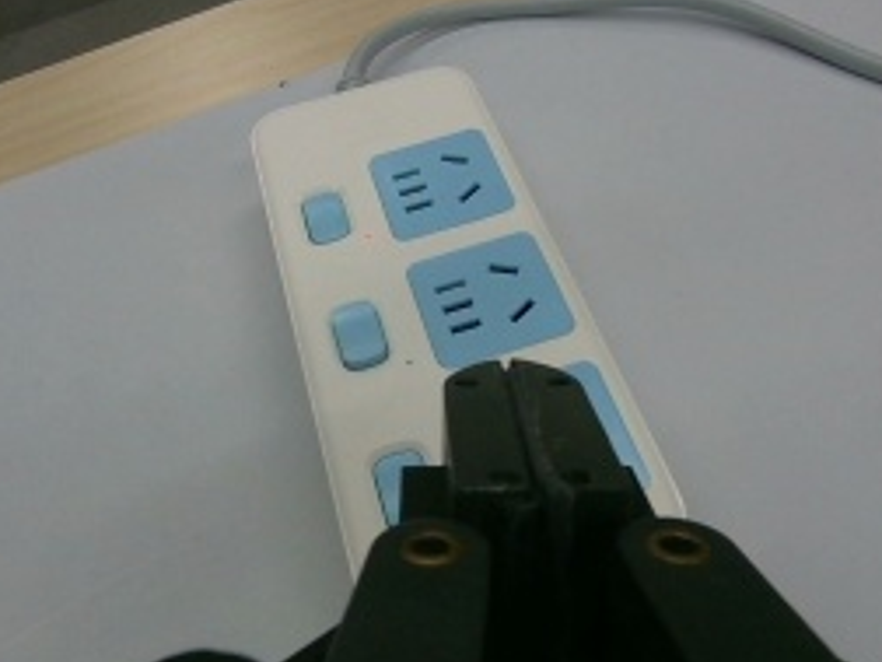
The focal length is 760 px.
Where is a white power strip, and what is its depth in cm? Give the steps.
Position in the image: (432, 292)
Edges: (301, 355), (576, 286)
Span in the image = √((576 − 301)² + (355 − 286)²) = 284 px
Physical span ≈ 7.0 cm
Depth = focal length × physical span / span in the image = 760 × 7.0 / 284 = 18.7 cm
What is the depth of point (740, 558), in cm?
7.1
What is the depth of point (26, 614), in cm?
18.7
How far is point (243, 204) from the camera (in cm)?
25.4
